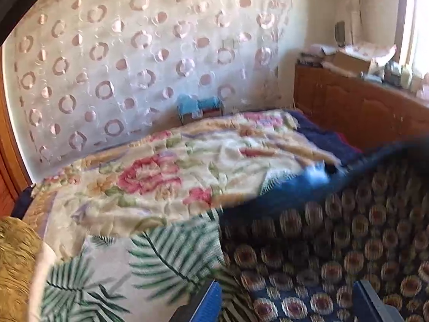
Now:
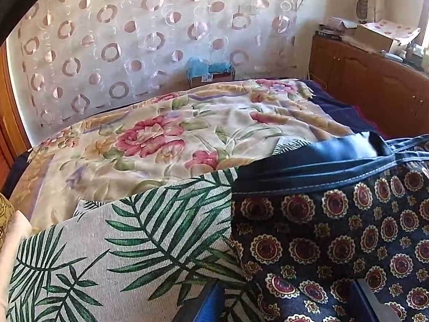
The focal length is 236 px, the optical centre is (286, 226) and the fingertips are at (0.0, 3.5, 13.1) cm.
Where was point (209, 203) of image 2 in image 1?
[207, 234]
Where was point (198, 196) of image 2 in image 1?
[198, 230]
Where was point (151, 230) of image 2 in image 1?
[165, 256]
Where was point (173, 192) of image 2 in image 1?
[178, 227]
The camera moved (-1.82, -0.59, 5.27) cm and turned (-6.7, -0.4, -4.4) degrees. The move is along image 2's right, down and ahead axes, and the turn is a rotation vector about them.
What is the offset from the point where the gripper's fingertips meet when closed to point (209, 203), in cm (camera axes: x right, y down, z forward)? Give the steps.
Match in image 1: (207, 234)
Lens distortion: small
Without the rotation = (207, 234) rotated by (6.7, 0.4, 4.4) degrees = (209, 200)
Disparity in y = 200 - 203 = -3 px, too small to triangulate
Depth by eye ≈ 15.3 cm
Right of the camera ≈ -5.2 cm
Down from the camera ≈ -1.5 cm
From the fingertips = (right, down, depth) - fingertips = (-5.2, -1.5, 15.3) - (0.0, 3.5, 13.1) = (-5.2, -5.0, 2.2) cm
Between the fingers? no
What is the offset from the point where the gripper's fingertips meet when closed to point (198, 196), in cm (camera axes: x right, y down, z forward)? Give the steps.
Match in image 1: (198, 230)
Lens distortion: small
Without the rotation = (198, 230) rotated by (6.7, 0.4, 4.4) degrees = (200, 196)
Disparity in x = 200 - 198 = 2 px, too small to triangulate
Depth by eye ≈ 15.6 cm
Right of the camera ≈ -6.2 cm
Down from the camera ≈ -2.1 cm
From the fingertips = (right, down, depth) - fingertips = (-6.2, -2.1, 15.6) - (0.0, 3.5, 13.1) = (-6.2, -5.6, 2.5) cm
Between the fingers? no
